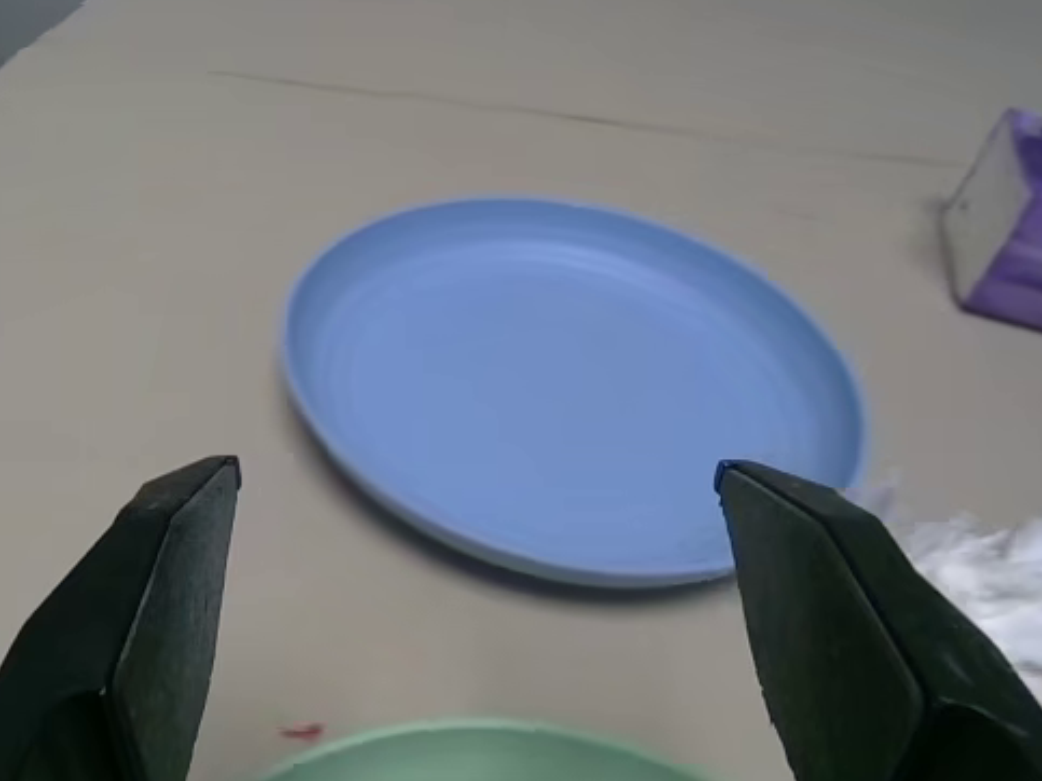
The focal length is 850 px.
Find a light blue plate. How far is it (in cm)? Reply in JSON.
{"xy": [570, 385], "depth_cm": 29.3}
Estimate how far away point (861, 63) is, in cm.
57.8
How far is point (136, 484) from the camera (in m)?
0.252
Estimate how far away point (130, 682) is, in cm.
7.8
